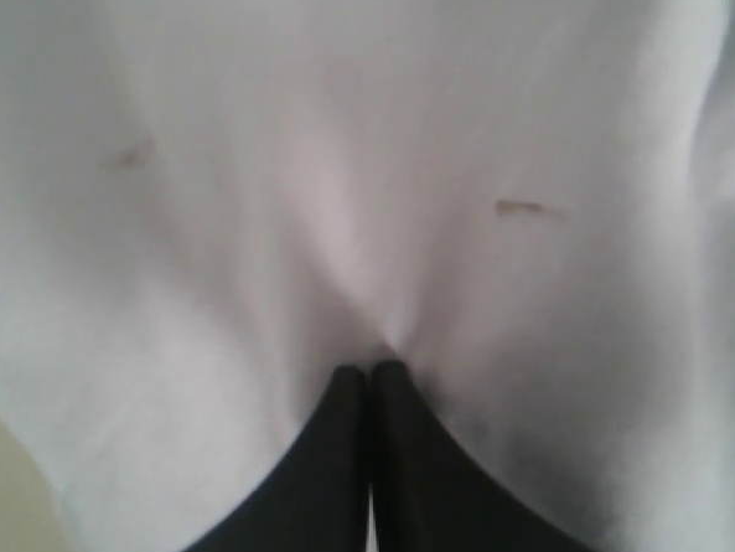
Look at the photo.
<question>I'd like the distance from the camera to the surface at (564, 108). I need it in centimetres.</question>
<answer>That's 9.7 cm.</answer>
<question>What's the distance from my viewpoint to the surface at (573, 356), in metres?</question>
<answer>Somewhere near 0.106 m.</answer>
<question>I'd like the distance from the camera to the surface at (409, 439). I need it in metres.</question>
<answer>I'd estimate 0.089 m.</answer>
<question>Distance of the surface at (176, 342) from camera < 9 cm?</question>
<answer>No</answer>
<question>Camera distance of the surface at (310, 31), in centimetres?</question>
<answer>Roughly 10.9 cm.</answer>
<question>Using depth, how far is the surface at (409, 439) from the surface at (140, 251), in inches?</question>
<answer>Close to 2.8 in.</answer>
